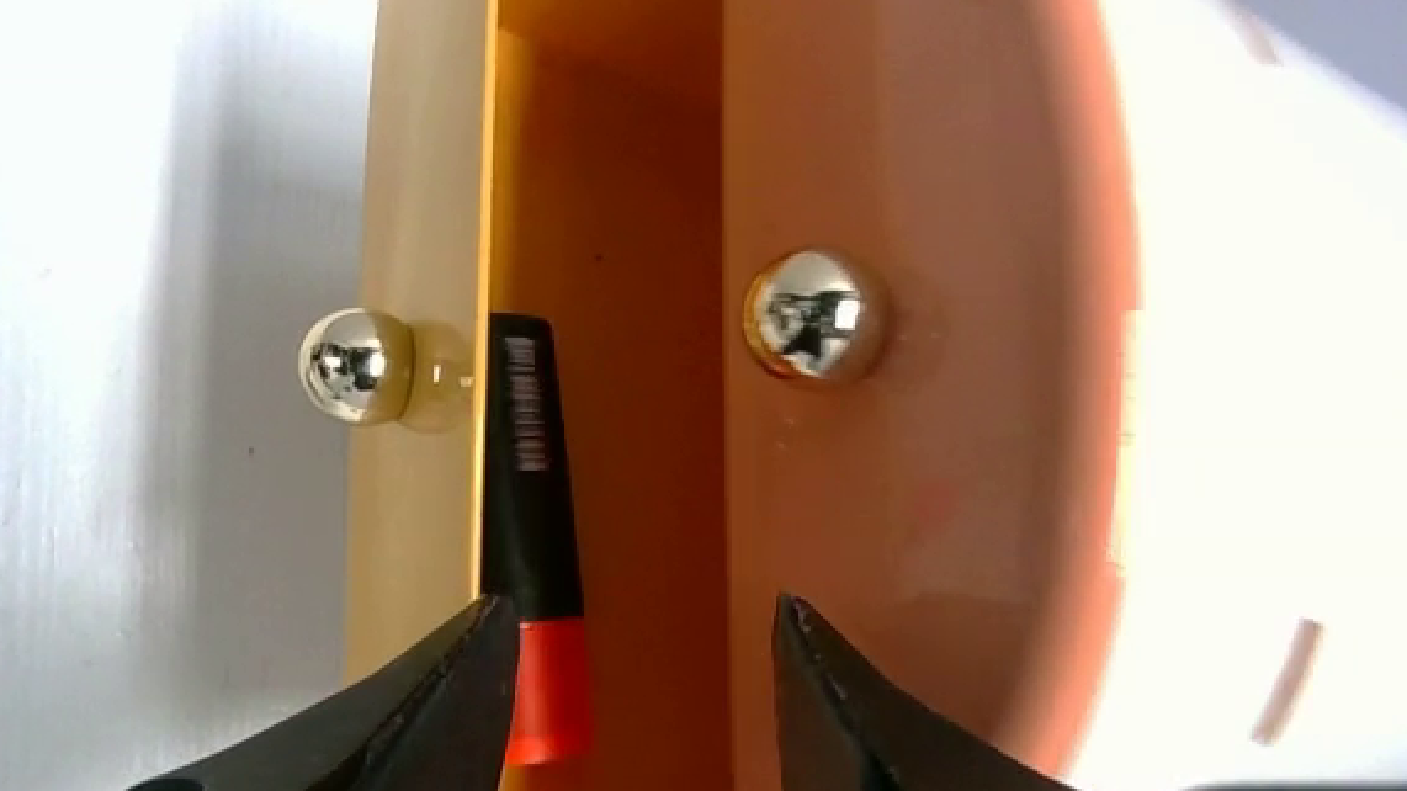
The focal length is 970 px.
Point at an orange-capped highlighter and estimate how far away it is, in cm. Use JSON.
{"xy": [526, 545], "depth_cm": 22.4}
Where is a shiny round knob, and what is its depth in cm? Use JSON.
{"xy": [811, 311], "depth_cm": 14.7}
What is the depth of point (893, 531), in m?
0.144
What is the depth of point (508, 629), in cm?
14.2
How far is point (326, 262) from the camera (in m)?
0.320
